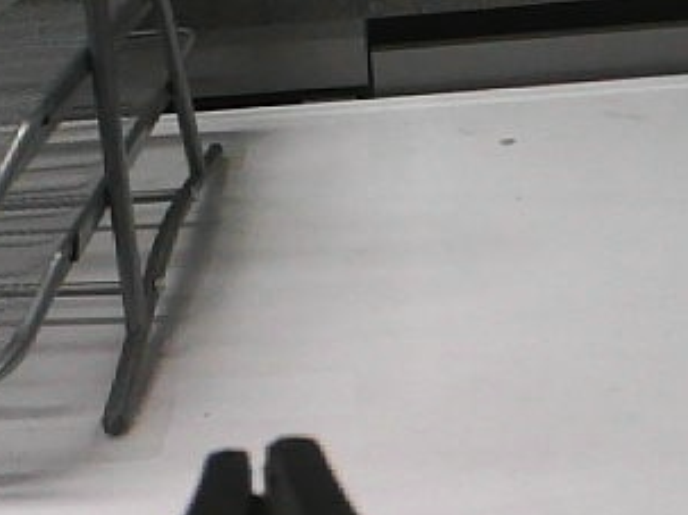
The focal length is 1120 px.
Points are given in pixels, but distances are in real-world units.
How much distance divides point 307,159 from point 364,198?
66 millimetres

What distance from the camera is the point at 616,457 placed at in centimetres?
41.0

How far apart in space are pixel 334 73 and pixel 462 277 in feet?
0.848

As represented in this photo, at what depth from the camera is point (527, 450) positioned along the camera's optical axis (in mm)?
416

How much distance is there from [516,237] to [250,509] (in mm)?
475

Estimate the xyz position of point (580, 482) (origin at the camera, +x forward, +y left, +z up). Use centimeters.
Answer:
(39.9, -8.1, -7.8)

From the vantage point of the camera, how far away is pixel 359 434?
432 millimetres

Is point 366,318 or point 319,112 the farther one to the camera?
point 319,112

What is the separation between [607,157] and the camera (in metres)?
0.633

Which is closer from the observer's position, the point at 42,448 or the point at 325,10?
the point at 42,448

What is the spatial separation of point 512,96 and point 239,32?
18.1 centimetres

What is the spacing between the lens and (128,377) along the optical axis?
18.16 inches

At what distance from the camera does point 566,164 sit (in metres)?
0.629

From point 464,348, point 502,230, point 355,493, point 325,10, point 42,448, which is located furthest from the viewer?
point 325,10

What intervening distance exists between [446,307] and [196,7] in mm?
317

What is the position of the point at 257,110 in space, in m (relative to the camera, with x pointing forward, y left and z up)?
(0.742, 0.058, 0.099)

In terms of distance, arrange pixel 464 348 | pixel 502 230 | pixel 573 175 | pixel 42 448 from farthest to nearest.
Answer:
pixel 573 175
pixel 502 230
pixel 464 348
pixel 42 448

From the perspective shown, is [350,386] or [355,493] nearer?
[355,493]

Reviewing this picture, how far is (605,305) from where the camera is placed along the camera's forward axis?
50.0 cm

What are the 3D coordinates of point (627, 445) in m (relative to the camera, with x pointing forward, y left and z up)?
(0.414, -0.101, -0.067)

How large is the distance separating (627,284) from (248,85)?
33.1 centimetres

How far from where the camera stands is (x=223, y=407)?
1.488 ft

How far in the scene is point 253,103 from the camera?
29.89 inches
